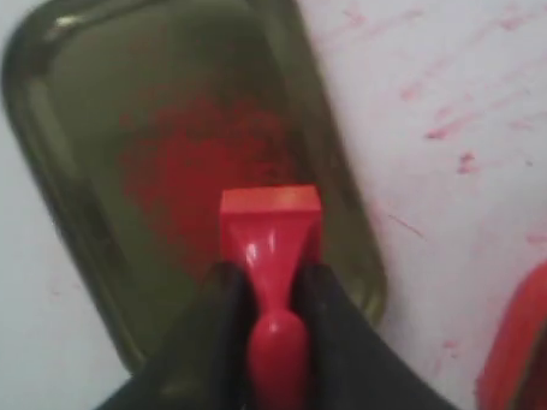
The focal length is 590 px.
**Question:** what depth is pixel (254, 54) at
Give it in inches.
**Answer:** Estimated at 6.7 in.

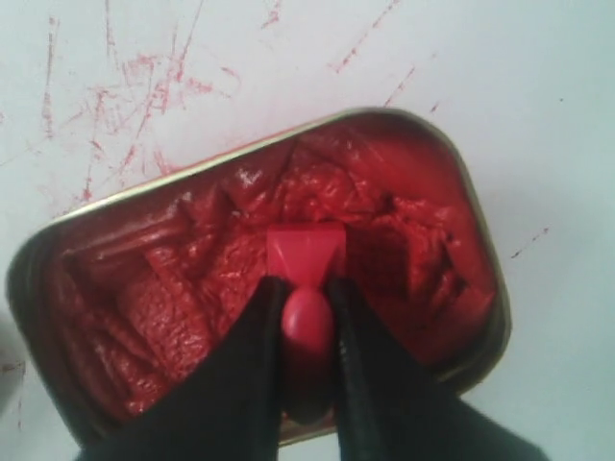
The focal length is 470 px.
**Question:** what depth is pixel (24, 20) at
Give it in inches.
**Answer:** Estimated at 5.9 in.

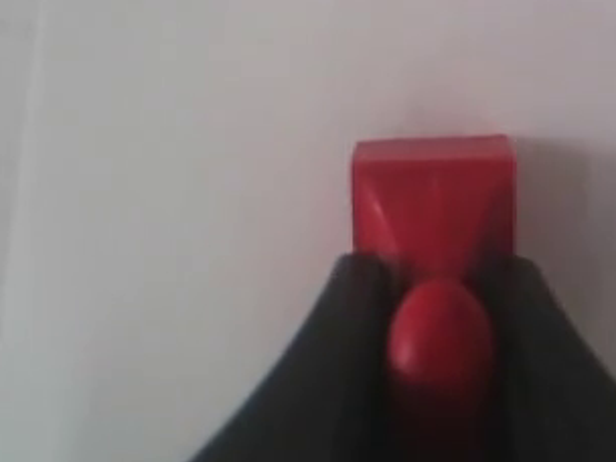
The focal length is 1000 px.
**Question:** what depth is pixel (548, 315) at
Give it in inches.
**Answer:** Estimated at 4.0 in.

